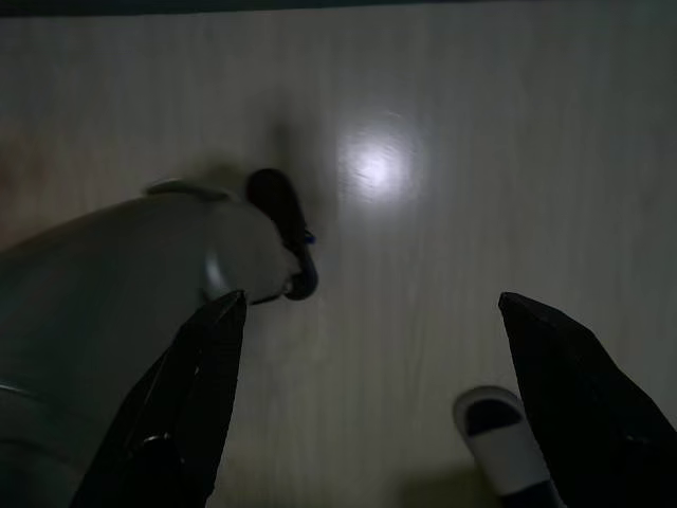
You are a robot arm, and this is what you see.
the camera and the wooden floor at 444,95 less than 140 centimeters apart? Yes.
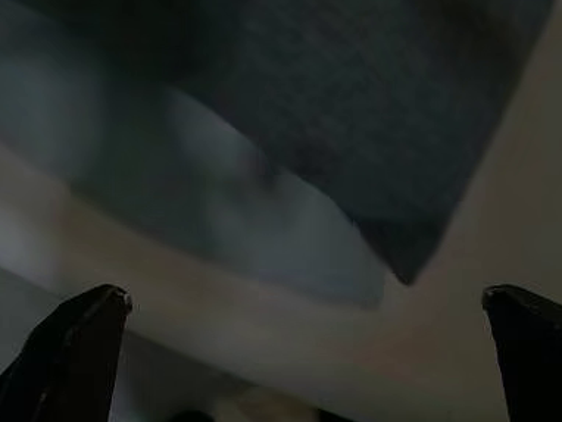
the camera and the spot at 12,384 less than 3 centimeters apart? No.
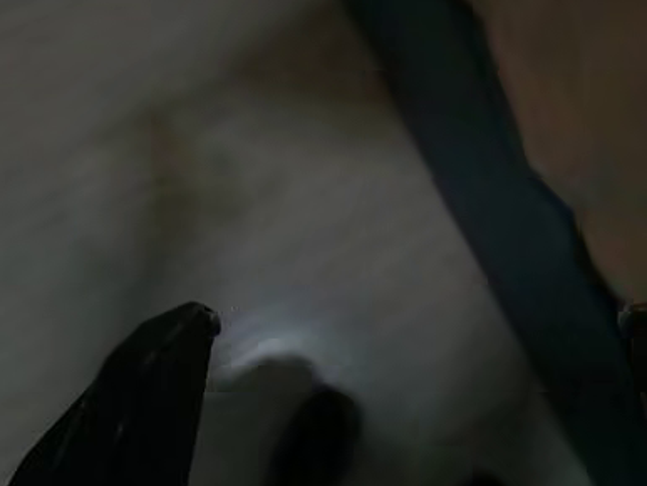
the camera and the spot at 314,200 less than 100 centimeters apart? Yes.
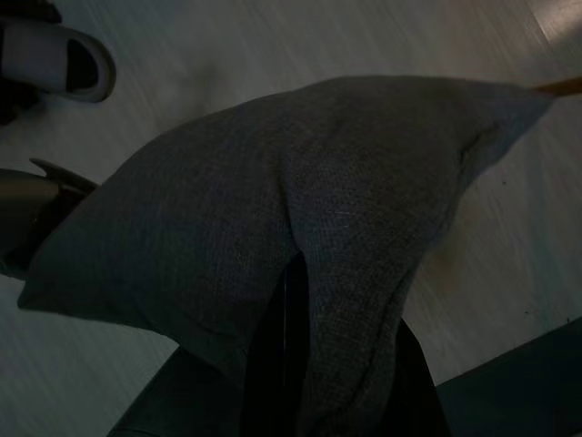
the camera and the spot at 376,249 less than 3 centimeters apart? No.
